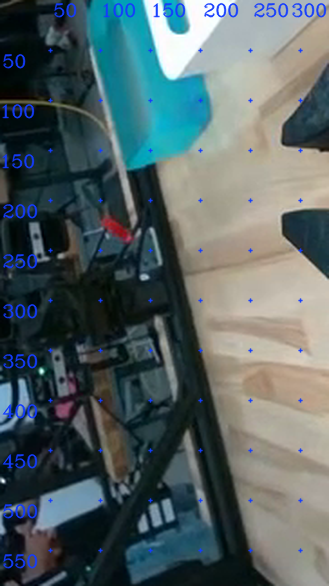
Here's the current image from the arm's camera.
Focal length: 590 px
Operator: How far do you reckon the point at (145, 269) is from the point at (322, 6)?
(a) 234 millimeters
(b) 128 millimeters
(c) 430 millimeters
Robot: c
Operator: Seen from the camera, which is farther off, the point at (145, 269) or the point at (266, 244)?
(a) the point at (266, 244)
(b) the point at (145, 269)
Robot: b
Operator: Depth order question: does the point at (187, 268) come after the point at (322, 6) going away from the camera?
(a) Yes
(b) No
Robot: a
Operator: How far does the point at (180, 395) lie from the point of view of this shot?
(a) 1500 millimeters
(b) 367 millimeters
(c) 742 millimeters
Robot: c
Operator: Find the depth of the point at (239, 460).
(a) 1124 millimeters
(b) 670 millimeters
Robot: b
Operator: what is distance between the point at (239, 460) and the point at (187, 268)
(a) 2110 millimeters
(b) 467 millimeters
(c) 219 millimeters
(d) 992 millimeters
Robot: c
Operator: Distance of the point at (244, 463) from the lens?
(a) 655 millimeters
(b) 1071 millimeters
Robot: a
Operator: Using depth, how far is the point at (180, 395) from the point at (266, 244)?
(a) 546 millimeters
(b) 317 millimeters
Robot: b
